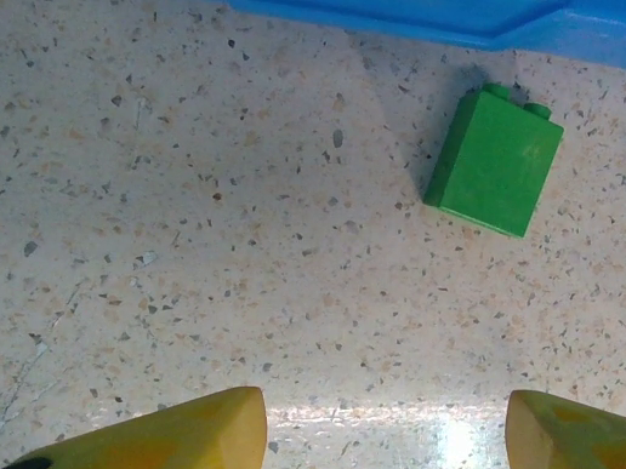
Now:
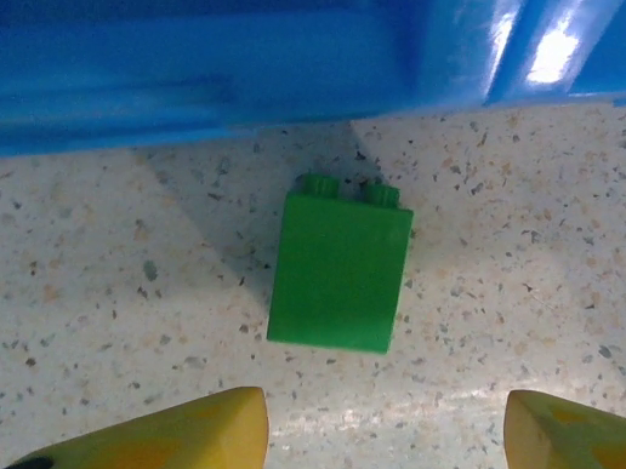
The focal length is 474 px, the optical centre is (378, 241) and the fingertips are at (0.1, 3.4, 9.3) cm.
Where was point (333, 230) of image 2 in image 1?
[506, 128]
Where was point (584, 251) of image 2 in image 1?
out of view
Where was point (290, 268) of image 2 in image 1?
[469, 151]
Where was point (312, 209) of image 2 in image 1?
[496, 106]
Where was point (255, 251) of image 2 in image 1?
[422, 142]
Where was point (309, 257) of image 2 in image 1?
[485, 146]
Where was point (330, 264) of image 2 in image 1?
[498, 155]
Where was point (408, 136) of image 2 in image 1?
[553, 78]
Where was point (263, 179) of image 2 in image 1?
[442, 85]
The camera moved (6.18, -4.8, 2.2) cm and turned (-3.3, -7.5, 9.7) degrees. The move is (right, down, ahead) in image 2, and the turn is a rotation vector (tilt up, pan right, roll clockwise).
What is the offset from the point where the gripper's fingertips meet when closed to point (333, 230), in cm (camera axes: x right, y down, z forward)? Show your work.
Match in image 1: (506, 128)
Lens distortion: small
Without the rotation = (506, 128) rotated by (3.3, 7.5, -9.7) degrees = (553, 66)
Parallax in x = 553 - 333 = 220 px
Pixels from centre = 553 - 378 = 175 px
Depth = (focal length × move right - pixels from centre × move ahead) / parallax = (474 × 6.18 - 175 × 2.2) / 220 = (2929.32 - 385) / 220 = 2544.32 / 220 = 11.6 cm
Right of the camera = (x - centre x) × depth / focal length = (333 - 378) × 11.6 / 474 = -1.1 cm
Down from the camera = (y - centre y) × depth / focal length = (230 - 241) × 11.6 / 474 = -0.3 cm
From the fingertips = (right, down, depth) - fingertips = (-1.1, -0.3, 11.6) - (0.1, 3.4, 9.3) = (-1.2, -3.7, 2.3) cm
Is that point where the fingertips would close? no
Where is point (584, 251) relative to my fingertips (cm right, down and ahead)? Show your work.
Match in image 1: out of view, so can't triangulate
Estimated depth ≈ 14.0 cm
Right of the camera = (x - centre x) × depth / focal length = (584 - 378) × 14.0 / 474 = 6.1 cm
Down from the camera = (y - centre y) × depth / focal length = (251 - 241) × 14.0 / 474 = 0.3 cm
From the fingertips = (right, down, depth) - fingertips = (6.1, 0.3, 14.0) - (0.1, 3.4, 9.3) = (6.0, -3.1, 4.7) cm
Is that point where the fingertips would close? no
